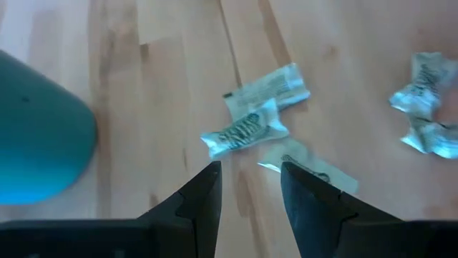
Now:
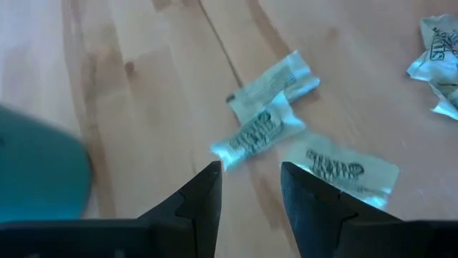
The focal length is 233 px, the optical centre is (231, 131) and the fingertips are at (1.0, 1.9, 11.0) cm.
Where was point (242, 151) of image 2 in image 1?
[228, 145]
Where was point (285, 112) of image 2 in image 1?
[272, 116]
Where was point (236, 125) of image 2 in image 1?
[228, 121]
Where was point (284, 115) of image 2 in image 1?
[271, 119]
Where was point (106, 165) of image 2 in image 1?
[109, 137]
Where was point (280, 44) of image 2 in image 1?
[284, 54]
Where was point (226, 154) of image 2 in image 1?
[214, 144]
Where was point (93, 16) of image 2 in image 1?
out of view
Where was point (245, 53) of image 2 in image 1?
[250, 56]
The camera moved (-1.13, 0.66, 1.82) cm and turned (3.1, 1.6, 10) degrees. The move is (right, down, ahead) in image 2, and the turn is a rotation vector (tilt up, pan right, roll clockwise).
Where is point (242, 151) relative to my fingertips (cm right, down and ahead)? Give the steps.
In image 1: (228, 145)
Lens distortion: small
With the camera's turn undone = (228, 145) rotated by (-3.1, -1.6, -10) degrees = (225, 159)
Parallax in x = 225 - 242 = -17 px
Pixels from centre = 225 - 231 = -6 px
Depth = (focal length * move right - pixels from centre * move ahead) / parallax = (233 * (-1.13) - (-6) * 1.82) / (-17) = (-263.29 - (-10.92)) / (-17) = -252.37 / (-17) = 14.8 cm
Right of the camera = (x - centre x) * depth / focal length = (242 - 231) * 14.8 / 233 = 0.7 cm
Down from the camera = (y - centre y) * depth / focal length = (151 - 131) * 14.8 / 233 = 1.3 cm
Offset = (right, down, depth) - fingertips = (0.7, 1.3, 14.8) - (1.0, 1.9, 11.0) = (-0.3, -0.6, 3.8) cm
If I closed now, would that point be between the fingertips? no
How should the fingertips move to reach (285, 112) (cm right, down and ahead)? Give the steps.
In image 1: (272, 116)
Lens distortion: small
With the camera's turn undone = (272, 116) rotated by (-3.1, -1.6, -10) degrees = (263, 122)
Parallax in x = 263 - 285 = -22 px
Pixels from centre = 263 - 231 = 32 px
Depth = (focal length * move right - pixels from centre * move ahead) / parallax = (233 * (-1.13) - 32 * 1.82) / (-22) = (-263.29 - 58.24) / (-22) = -321.53 / (-22) = 14.6 cm
Right of the camera = (x - centre x) * depth / focal length = (285 - 231) * 14.6 / 233 = 3.4 cm
Down from the camera = (y - centre y) * depth / focal length = (112 - 131) * 14.6 / 233 = -1.2 cm
Offset = (right, down, depth) - fingertips = (3.4, -1.2, 14.6) - (1.0, 1.9, 11.0) = (2.4, -3.1, 3.6) cm
If I closed now, would that point be between the fingertips? no
